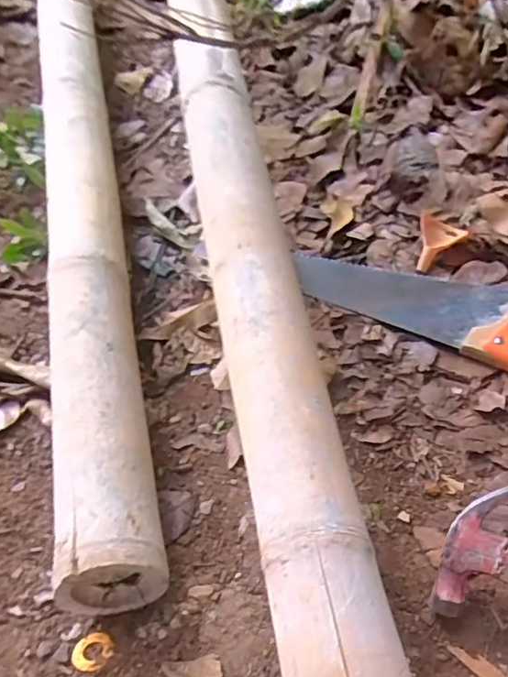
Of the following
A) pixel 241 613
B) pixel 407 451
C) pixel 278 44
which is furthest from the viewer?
pixel 278 44

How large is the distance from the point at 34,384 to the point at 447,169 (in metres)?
0.557

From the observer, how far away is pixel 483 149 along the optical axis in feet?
2.534

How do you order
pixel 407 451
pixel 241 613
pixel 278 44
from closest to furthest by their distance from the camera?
pixel 241 613, pixel 407 451, pixel 278 44

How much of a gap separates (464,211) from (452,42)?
288 mm

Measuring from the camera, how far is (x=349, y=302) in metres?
0.671

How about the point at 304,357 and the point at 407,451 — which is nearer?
the point at 304,357

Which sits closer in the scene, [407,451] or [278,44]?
[407,451]

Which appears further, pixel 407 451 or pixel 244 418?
pixel 407 451

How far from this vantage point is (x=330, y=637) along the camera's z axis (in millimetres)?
312

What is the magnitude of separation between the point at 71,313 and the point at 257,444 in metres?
0.265

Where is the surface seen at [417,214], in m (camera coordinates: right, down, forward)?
(0.211, -0.142, 0.730)

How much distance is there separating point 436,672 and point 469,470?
0.196m

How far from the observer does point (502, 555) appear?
1.274 feet

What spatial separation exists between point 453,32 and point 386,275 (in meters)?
0.401

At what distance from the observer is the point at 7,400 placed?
0.641 m

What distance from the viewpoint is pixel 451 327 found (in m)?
0.621

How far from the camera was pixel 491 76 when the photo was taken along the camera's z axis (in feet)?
2.676

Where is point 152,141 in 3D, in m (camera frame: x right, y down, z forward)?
(-0.126, -0.259, 0.952)

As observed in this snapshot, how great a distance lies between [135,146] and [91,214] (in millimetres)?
294

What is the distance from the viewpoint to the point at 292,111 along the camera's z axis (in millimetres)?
940

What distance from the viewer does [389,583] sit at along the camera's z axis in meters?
0.446

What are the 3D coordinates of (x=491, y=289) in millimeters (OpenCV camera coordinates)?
(274, -50, 637)
